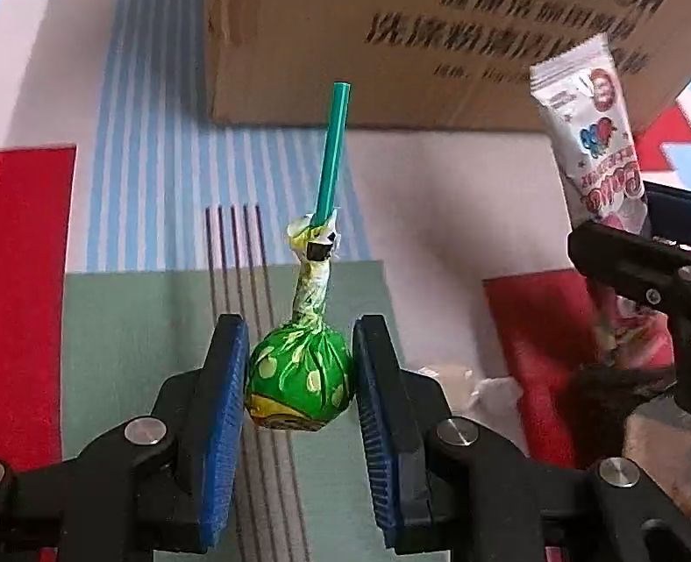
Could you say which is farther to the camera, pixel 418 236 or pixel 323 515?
pixel 418 236

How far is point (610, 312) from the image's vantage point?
17.3 cm

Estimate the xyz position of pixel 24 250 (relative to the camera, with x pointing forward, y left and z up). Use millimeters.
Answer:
(163, 110, 7)

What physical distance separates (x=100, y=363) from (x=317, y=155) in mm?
113

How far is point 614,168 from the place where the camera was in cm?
15.6

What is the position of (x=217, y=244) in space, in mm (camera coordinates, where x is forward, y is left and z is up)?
(182, 44, 12)

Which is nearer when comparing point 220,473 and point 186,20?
point 220,473

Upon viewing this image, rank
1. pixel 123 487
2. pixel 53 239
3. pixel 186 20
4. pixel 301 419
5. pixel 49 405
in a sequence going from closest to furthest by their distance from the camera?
pixel 123 487 → pixel 301 419 → pixel 49 405 → pixel 53 239 → pixel 186 20

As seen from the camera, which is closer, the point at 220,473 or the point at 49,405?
the point at 220,473

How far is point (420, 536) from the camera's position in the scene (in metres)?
0.07

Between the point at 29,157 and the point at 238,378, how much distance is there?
0.14m

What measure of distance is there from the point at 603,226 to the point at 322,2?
11.3 cm

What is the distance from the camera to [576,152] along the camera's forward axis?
150 mm

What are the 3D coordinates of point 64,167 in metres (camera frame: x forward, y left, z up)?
(0.180, 0.106, 0.040)

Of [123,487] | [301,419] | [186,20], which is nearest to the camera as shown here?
[123,487]

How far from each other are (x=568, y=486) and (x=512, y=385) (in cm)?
11.2

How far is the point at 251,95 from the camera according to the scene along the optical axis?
186 mm

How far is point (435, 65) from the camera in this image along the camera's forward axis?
18.7 cm

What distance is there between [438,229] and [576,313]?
0.07m

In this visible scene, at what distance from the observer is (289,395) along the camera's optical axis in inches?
4.31

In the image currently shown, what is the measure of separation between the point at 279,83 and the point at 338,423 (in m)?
0.12

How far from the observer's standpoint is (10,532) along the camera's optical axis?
59mm

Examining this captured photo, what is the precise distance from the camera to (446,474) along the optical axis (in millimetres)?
78
